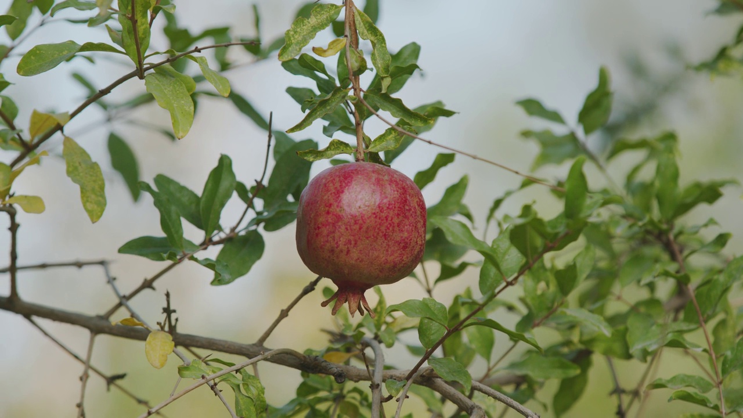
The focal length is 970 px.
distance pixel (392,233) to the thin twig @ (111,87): 0.203 m.
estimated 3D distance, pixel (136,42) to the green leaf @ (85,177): 0.092 m.
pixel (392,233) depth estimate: 0.595 m.
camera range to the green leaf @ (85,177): 0.619 m.
